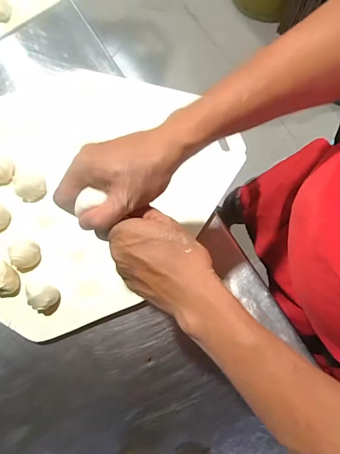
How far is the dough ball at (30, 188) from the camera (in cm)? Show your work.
Endpoints: (14, 188), (46, 188)
Physical span: about 5.1 cm
Span in the image = 46 - 14 = 32 px
Focal length: about 350 px
Distance = focal length * physical span / span in the image = 350 * 5.1 / 32 = 55.8 cm
